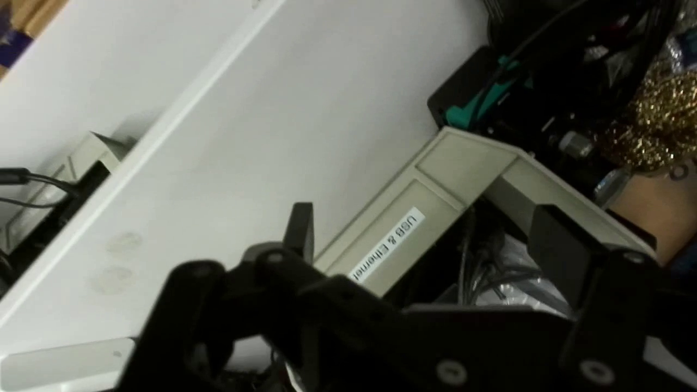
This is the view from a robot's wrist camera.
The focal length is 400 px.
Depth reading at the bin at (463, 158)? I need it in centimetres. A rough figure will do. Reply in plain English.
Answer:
The photo places the bin at (463, 158) at a depth of 27 cm.
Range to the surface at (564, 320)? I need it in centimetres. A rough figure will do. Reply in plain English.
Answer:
The distance between the camera and the surface at (564, 320) comes out to 9 cm.
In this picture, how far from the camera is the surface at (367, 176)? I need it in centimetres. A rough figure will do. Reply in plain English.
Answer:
The distance from the camera to the surface at (367, 176) is 33 cm.
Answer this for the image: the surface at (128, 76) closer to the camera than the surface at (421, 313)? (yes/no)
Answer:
No.
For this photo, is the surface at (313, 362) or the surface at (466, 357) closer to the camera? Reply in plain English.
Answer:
In this photo, of the surface at (313, 362) and the surface at (466, 357), the one closer to the camera is the surface at (466, 357).
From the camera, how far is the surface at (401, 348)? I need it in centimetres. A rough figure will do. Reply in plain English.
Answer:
The surface at (401, 348) sits 7 cm from the camera.
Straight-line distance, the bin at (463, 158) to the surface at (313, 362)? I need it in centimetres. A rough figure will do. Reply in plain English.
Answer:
Measured in 3D, the distance from the bin at (463, 158) to the surface at (313, 362) is 20 cm.
